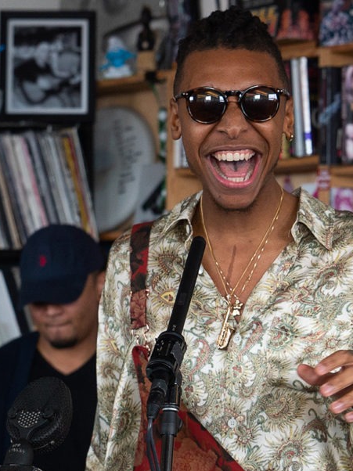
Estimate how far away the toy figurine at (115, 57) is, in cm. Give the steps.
Opposite edges: (116, 36), (116, 78)
Real size across the view ≈ 16.2 cm
Size in pixels = 78 − 36 = 42 px
Focal length ≈ 1200 px
Distance = focal length × real size ÷ size in pixels = 1200 × 16.2 ÷ 42 = 462.9 cm
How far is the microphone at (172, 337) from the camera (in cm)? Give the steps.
Opposite edges: (192, 241), (163, 409)
Real size across the view ≈ 18.5 cm
Size in pixels = √((192 − 163)² + (409 − 241)²) = 170 px
Distance = focal length × real size ÷ size in pixels = 1200 × 18.5 ÷ 170 = 130.6 cm
